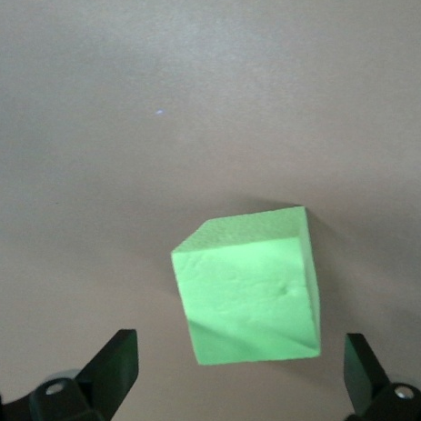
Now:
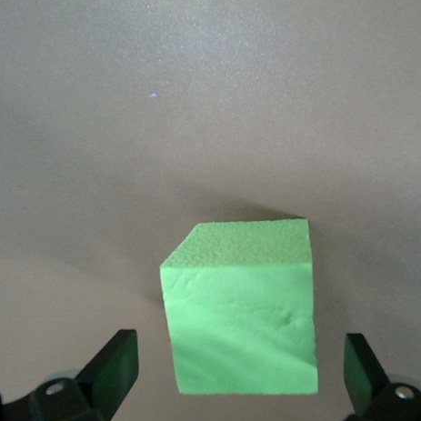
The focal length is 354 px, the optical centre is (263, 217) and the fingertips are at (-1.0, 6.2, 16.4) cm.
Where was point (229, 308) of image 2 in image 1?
[232, 284]
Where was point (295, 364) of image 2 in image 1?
[296, 331]
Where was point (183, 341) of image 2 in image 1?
[197, 316]
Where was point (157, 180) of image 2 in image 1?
[169, 185]
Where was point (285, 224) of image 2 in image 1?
[283, 211]
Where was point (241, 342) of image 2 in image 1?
[246, 313]
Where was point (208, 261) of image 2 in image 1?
[212, 244]
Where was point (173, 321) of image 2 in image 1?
[187, 299]
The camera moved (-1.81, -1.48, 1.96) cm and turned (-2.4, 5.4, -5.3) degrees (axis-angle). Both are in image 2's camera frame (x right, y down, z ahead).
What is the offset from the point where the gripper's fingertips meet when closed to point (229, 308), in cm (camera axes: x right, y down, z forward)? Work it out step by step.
Same point in image 1: (232, 284)
Lens distortion: small
With the camera's turn undone = (232, 284) rotated by (2.4, -5.4, 5.3) degrees = (193, 265)
Disparity in y = 265 - 308 = -43 px
Pixels from centre = 265 - 217 = 48 px
Depth = (focal length · move down - pixels from centre · move ahead) / disparity = (354 · (-1.48) - 48 · 1.96) / (-43) = (-523.92 - 94.08) / (-43) = -618 / (-43) = 14.4 cm
Right of the camera = (x - centre x) · depth / focal length = (229 - 263) · 14.4 / 354 = -1.4 cm
Down from the camera = (y - centre y) · depth / focal length = (308 - 217) · 14.4 / 354 = 3.7 cm
Offset = (right, down, depth) - fingertips = (-1.4, 3.7, 14.4) - (-1.0, 6.2, 16.4) = (-0.4, -2.5, -2.0) cm
Would closing now pinch that exact spot? no
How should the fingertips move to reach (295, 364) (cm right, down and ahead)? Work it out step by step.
Same point in image 1: (296, 331)
Lens distortion: small
With the camera's turn undone = (296, 331) rotated by (2.4, -5.4, 5.3) degrees = (253, 316)
Disparity in y = 316 - 364 = -48 px
Pixels from centre = 316 - 217 = 99 px
Depth = (focal length · move down - pixels from centre · move ahead) / disparity = (354 · (-1.48) - 99 · 1.96) / (-48) = (-523.92 - 194.04) / (-48) = -717.96 / (-48) = 15.0 cm
Right of the camera = (x - centre x) · depth / focal length = (295 - 263) · 15.0 / 354 = 1.4 cm
Down from the camera = (y - centre y) · depth / focal length = (364 - 217) · 15.0 / 354 = 6.2 cm
Offset = (right, down, depth) - fingertips = (1.4, 6.2, 15.0) - (-1.0, 6.2, 16.4) = (2.4, 0.0, -1.4) cm
Would closing now pinch that exact spot? maybe
